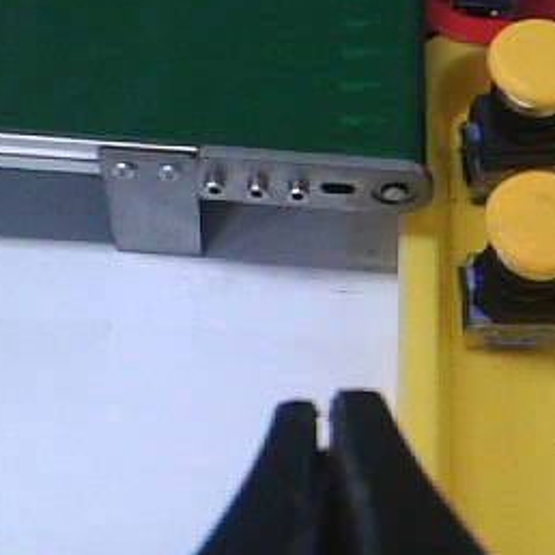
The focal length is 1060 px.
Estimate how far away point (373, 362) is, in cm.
39.1
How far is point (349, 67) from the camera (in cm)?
37.5
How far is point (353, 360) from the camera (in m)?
0.391
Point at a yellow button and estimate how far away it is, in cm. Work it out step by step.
Location: (541, 216)
Edges: (532, 170), (554, 278)
Apparent size = √((554 - 532)² + (278 - 170)²) = 110 px
True size ≈ 3.7 cm
Distance = focal length · true size / apparent size = 1060 · 3.7 / 110 = 35.7 cm
